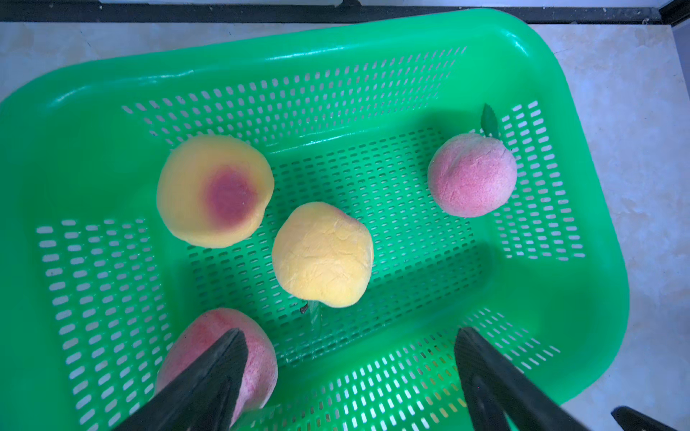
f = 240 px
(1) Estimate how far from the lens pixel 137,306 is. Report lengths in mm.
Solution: approximately 156 millimetres
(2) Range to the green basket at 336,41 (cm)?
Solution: approximately 14.4 centimetres
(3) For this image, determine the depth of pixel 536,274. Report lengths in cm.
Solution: approximately 23.8 centimetres
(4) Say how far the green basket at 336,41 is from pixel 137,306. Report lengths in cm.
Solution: approximately 20.1 centimetres
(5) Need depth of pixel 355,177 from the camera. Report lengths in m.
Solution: approximately 0.241 metres
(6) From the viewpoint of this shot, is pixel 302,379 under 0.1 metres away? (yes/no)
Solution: no
